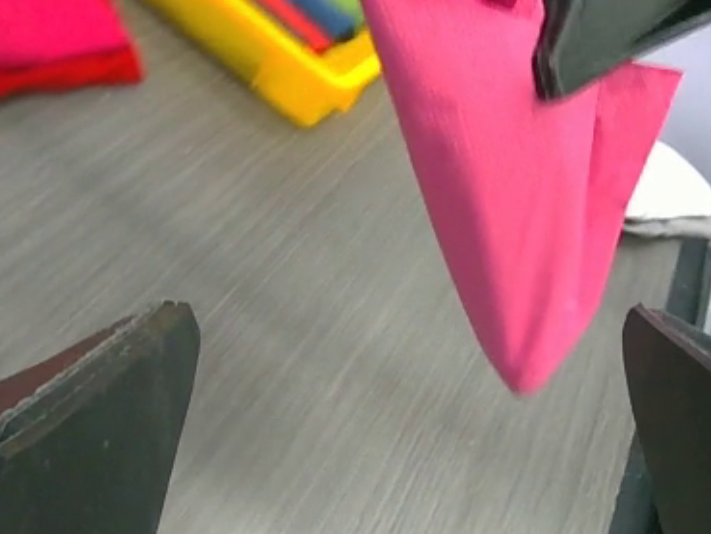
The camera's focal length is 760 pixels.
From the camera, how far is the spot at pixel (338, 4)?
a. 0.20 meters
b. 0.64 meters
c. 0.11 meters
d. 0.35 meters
b
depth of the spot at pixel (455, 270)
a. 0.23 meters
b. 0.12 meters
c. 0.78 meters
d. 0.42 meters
a
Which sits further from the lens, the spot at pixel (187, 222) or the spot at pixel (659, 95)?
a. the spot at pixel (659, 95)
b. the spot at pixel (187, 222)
b
